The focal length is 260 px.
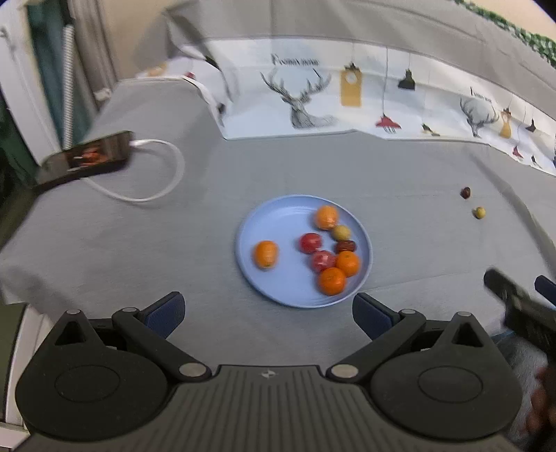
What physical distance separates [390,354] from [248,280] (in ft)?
0.946

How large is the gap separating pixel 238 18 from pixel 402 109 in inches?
20.17

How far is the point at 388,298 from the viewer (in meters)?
0.334

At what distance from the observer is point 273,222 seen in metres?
0.408

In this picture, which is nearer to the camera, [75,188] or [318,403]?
[318,403]

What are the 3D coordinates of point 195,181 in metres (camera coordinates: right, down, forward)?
(-0.123, -0.082, 0.404)

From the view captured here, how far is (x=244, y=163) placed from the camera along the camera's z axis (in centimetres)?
51.1

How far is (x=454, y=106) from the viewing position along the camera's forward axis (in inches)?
22.49

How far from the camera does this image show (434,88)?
1.795ft

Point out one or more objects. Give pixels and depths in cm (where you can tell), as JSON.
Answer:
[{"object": "phone", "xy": [87, 160], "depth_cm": 26.2}, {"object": "grey cloth", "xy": [104, 250], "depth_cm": 23.1}, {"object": "white cable", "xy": [167, 188]}, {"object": "white patterned fabric", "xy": [348, 115], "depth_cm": 61.8}, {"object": "others", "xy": [333, 280], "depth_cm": 32.4}]

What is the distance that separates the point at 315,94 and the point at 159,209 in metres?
0.529

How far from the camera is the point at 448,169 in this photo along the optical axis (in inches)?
20.14

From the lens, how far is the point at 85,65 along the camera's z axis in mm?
521

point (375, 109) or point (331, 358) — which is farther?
point (375, 109)

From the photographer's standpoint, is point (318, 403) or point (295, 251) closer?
point (318, 403)

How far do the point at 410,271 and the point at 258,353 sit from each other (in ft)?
0.847

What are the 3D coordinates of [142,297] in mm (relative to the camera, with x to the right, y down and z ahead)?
(-133, 68, 239)

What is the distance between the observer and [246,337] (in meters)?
0.300
